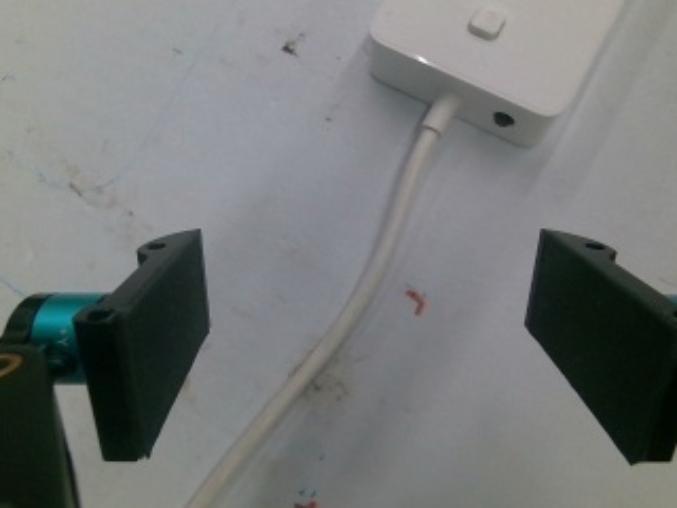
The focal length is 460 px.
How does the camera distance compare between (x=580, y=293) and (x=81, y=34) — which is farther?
(x=81, y=34)

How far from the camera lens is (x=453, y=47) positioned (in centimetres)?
18.4

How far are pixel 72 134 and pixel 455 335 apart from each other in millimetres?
210

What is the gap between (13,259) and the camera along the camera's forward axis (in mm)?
219

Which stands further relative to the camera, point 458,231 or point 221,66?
point 221,66

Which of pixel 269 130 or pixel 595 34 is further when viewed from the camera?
pixel 269 130

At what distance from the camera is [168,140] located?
222 millimetres

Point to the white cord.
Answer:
(377, 271)

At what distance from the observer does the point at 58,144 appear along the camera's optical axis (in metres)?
0.228

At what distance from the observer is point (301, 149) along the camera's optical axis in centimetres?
21.5

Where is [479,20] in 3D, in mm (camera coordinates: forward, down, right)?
(183, -93, 56)

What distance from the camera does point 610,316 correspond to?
0.083 metres

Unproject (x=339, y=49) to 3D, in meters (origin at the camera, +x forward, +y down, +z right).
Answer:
(0.222, -0.099, 0.000)

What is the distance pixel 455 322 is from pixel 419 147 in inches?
2.98

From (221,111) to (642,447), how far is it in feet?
0.682

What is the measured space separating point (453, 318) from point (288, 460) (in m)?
0.091

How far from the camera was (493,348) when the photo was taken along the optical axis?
190 mm

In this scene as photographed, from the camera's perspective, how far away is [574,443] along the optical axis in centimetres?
18.1
